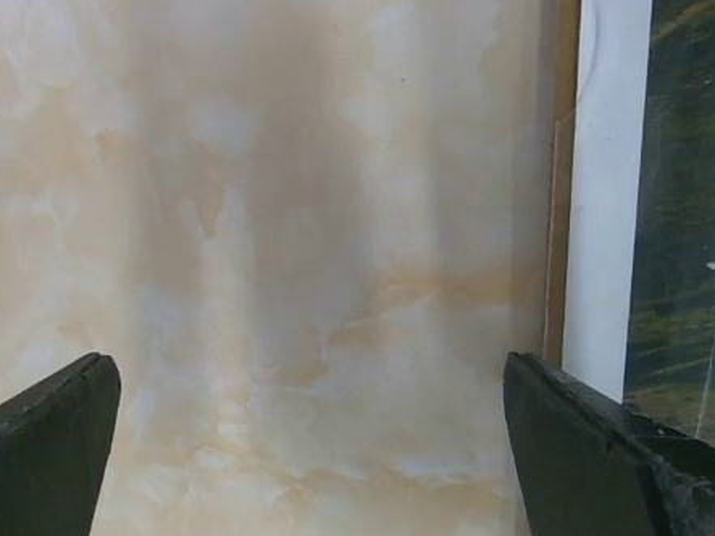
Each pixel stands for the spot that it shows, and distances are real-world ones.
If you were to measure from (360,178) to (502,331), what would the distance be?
4.6 cm

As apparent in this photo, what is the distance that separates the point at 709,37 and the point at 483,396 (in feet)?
0.27

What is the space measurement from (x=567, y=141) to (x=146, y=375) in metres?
0.12

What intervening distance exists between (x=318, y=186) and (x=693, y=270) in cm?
7.9

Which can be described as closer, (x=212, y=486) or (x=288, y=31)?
(x=288, y=31)

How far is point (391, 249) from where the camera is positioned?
0.16 meters

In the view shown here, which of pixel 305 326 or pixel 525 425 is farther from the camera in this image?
pixel 305 326

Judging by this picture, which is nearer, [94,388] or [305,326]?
[94,388]

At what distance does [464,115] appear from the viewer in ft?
0.48

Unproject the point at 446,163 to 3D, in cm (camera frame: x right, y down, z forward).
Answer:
(1.9, -2.2, 15.1)

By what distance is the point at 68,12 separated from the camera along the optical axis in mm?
172

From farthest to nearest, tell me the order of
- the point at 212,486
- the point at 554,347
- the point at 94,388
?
the point at 212,486 > the point at 554,347 > the point at 94,388

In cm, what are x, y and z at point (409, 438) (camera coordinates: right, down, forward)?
(1.2, 4.0, 16.4)

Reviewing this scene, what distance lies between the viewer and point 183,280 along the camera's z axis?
0.17 meters

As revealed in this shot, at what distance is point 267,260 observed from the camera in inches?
6.59

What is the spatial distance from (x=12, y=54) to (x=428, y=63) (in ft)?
0.37

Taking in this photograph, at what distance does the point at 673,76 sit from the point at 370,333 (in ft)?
0.27

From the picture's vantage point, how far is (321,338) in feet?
0.55

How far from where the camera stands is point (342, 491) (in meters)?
0.17

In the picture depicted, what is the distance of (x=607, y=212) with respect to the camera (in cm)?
14.3

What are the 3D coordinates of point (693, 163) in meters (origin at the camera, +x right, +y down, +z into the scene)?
(0.063, -0.020, 0.137)

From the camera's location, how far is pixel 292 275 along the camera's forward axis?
6.53 inches

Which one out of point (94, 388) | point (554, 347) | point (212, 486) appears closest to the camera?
point (94, 388)
